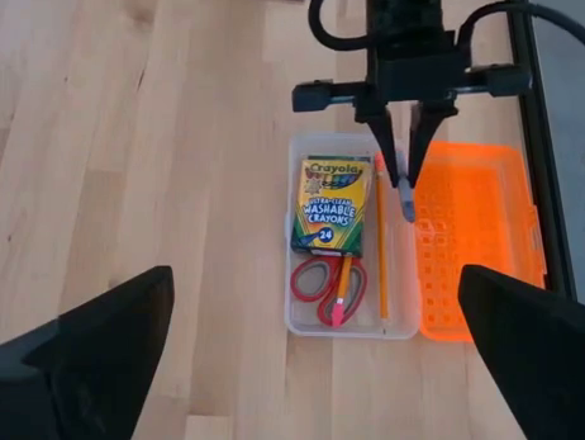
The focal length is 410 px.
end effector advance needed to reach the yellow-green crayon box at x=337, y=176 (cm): 32
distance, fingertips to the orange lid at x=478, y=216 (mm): 434
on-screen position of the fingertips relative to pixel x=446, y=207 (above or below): below
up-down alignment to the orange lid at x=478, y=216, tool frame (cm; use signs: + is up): -11
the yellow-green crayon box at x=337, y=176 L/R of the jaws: right
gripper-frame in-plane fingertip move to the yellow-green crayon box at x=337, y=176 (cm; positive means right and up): 6, -6
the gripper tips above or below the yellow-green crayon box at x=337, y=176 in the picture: below
